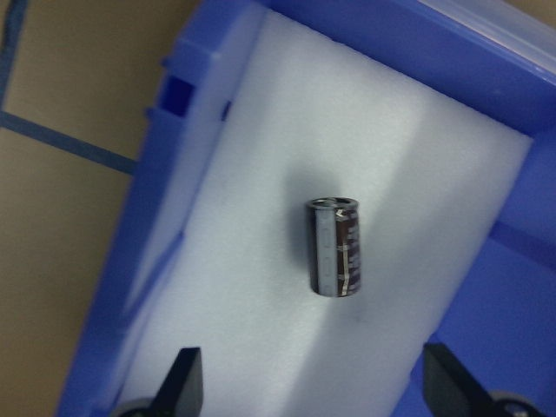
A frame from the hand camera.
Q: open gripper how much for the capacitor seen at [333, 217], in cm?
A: 3.0 centimeters
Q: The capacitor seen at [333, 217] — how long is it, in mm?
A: 60 millimeters
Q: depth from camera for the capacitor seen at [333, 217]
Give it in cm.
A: 23.1 centimeters
